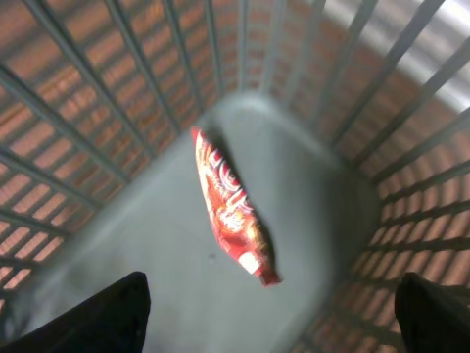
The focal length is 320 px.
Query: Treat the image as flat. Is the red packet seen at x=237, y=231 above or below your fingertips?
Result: above
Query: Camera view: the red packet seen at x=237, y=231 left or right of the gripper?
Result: left
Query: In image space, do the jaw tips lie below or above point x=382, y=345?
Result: above
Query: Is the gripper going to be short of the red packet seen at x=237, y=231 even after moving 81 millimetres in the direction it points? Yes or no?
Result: yes
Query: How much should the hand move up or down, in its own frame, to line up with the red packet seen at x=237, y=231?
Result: down by 113 millimetres
